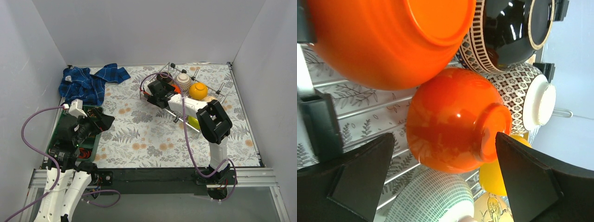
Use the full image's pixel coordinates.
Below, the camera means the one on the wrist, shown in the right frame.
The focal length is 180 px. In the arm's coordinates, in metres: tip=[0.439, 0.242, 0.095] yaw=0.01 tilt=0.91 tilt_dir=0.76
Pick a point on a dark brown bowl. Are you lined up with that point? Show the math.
Dark brown bowl: at (510, 32)
Spot straight below the gripper: (444, 136)
Gap right in the picture ≈ 0.057 m
Gap up in the picture ≈ 0.082 m
Picture right, in the arm's axes = (cos(yaw), sin(yaw)) = (cos(0.01), sin(0.01)) = (1.000, 0.010)
Picture up, in the arm's axes = (-sin(yaw), cos(yaw)) = (-0.010, 1.000)
Move = gap right × picture right + gap up × picture up = 0.057 × (1.000, 0.010) + 0.082 × (-0.010, 1.000) = (0.056, 0.083) m
New position = tip + move = (0.439, 0.242) + (0.056, 0.083) = (0.495, 0.325) m
Length of the move = √(0.056² + 0.083²) = 0.100 m
Lined up (within 0.02 m)? 0.100 ≥ 0.02, so no
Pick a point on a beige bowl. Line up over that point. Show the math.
Beige bowl: at (494, 208)
Spot straight below the gripper: (444, 136)
Gap right in the picture ≈ 0.116 m
Gap up in the picture ≈ -0.163 m
Picture right, in the arm's axes = (cos(yaw), sin(yaw)) = (cos(0.01), sin(0.01)) = (1.000, 0.010)
Picture up, in the arm's axes = (-sin(yaw), cos(yaw)) = (-0.010, 1.000)
Move = gap right × picture right + gap up × picture up = 0.116 × (1.000, 0.010) + (-0.163) × (-0.010, 1.000) = (0.118, -0.162) m
New position = tip + move = (0.439, 0.242) + (0.118, -0.162) = (0.557, 0.080) m
Length of the move = √(0.118² + (-0.162)²) = 0.200 m
Lined up before moving (within 0.02 m)? 0.200 ≥ 0.02, so no
